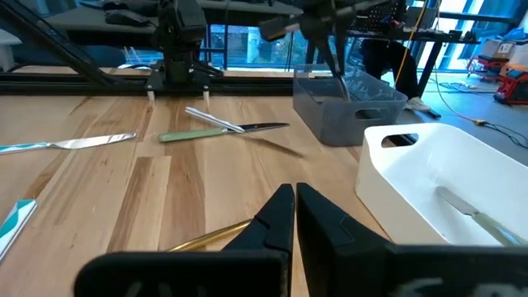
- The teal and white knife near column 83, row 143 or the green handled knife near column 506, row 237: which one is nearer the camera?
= green handled knife
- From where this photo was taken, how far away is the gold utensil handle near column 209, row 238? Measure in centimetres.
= 26.0
